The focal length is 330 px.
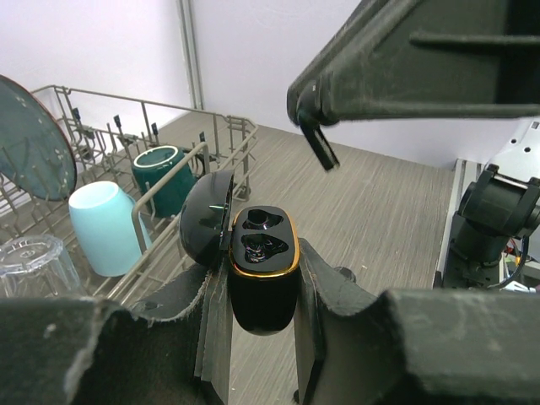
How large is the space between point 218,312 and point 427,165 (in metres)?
0.731

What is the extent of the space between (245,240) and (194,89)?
93.7cm

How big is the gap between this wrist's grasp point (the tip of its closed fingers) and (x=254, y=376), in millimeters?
276

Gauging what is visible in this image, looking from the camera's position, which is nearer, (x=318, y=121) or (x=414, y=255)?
(x=318, y=121)

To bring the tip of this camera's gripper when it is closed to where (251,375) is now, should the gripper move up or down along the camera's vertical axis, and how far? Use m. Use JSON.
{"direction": "down", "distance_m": 0.172}

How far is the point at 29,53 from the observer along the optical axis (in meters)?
0.587

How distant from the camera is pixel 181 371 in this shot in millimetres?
61

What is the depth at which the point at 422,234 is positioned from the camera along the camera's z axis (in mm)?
547

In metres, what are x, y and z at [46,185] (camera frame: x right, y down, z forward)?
(-0.367, -0.031, 0.536)

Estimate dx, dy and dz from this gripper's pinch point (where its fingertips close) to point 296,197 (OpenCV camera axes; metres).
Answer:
(0.052, -0.032, 0.477)

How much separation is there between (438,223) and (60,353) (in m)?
0.622

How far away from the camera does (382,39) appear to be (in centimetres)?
9.5

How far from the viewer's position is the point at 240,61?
851 mm

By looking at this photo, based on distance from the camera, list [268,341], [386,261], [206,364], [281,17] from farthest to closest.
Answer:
[281,17], [386,261], [268,341], [206,364]

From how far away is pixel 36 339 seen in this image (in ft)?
0.103

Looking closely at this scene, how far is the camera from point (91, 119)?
72.2cm

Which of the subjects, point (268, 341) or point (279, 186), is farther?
point (279, 186)

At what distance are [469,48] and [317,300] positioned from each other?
0.094 metres

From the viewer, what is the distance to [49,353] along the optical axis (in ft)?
0.101

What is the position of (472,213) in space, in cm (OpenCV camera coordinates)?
(26.4, 1.1, 43.1)

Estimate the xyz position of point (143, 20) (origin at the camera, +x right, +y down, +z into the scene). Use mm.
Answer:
(-296, -428, 764)

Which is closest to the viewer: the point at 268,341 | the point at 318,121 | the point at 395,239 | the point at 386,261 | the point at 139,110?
the point at 318,121

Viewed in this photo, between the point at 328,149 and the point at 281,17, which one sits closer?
the point at 328,149

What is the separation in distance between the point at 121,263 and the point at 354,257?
0.330 m

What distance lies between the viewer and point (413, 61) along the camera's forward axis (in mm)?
101

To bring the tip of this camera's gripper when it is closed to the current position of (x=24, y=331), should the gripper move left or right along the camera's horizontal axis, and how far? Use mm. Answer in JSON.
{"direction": "left", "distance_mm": 21}

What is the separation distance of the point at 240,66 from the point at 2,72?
0.501m
